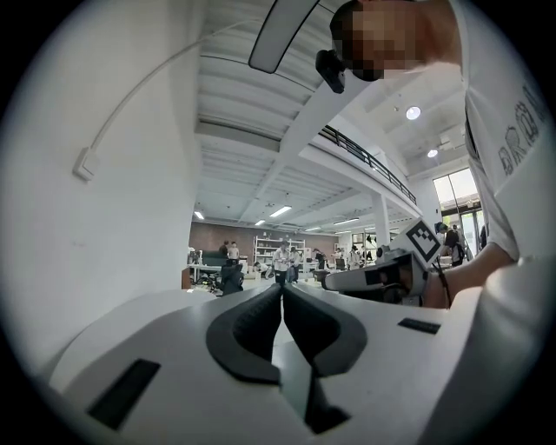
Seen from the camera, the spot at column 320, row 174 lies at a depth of 2.00 m.
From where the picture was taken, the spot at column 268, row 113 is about 1.24 m away.
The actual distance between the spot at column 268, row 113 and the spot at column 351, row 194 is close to 2.58 m.
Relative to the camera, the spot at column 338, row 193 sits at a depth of 3.20 m.
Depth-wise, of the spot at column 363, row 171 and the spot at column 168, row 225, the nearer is the spot at column 168, row 225.
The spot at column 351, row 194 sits 2.90 m from the camera.
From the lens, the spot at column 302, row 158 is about 1.68 m away.
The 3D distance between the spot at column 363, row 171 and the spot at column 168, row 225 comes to 3.15 m.
